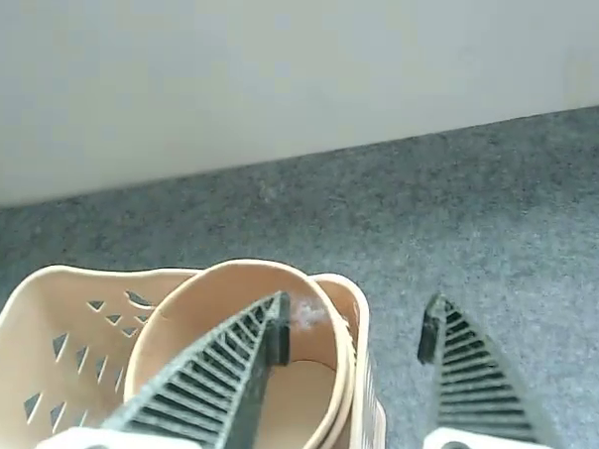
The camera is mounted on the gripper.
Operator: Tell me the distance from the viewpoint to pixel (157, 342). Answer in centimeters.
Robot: 16.7 cm
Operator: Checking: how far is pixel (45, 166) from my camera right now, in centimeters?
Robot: 44.2 cm
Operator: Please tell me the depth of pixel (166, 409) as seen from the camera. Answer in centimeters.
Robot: 8.4 cm
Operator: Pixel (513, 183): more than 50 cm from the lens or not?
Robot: Nope
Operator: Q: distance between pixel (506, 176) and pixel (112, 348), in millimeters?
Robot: 322 mm
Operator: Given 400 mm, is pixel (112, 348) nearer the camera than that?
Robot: Yep
